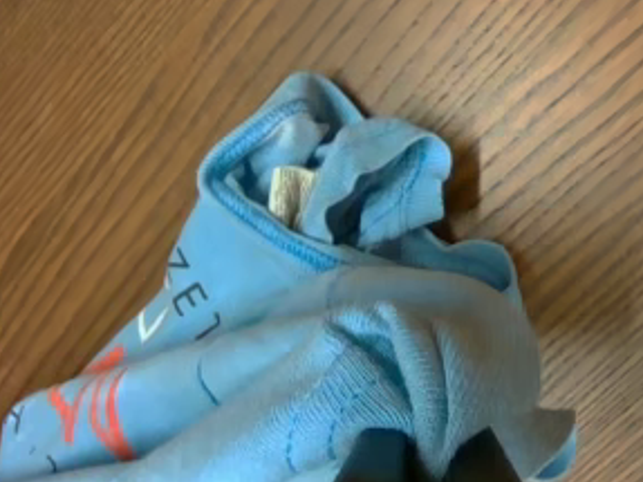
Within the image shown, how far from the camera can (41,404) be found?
365mm

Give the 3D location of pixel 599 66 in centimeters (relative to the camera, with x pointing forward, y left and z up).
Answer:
(26.6, -10.8, 6.8)

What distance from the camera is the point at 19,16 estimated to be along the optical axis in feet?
1.224

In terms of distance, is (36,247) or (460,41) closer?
(460,41)

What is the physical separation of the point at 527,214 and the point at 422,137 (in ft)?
0.174

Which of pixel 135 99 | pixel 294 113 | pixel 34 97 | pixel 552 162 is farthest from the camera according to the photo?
pixel 34 97

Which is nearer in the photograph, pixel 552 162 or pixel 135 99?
pixel 552 162

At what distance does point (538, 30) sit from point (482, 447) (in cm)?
23.2

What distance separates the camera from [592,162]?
0.892ft

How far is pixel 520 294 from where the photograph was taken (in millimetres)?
284

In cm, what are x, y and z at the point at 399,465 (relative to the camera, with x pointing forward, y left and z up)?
(7.7, -0.8, -2.3)

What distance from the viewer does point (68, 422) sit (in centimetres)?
35.1

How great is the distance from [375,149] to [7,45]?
209 mm

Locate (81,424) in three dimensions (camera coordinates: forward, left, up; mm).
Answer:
(345, 103, -80)

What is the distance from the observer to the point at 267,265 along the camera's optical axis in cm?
30.3

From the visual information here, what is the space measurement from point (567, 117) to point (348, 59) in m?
0.096

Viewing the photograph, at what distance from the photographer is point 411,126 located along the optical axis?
0.280 m

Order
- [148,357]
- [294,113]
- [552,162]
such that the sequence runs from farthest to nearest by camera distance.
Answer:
[148,357] > [294,113] > [552,162]

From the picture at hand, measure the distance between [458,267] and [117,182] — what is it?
0.564 ft

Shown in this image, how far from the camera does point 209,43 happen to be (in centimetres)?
33.3

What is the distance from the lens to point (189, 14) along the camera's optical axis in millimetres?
335

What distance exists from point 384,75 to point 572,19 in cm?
8.0

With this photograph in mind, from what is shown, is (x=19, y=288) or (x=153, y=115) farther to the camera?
(x=19, y=288)
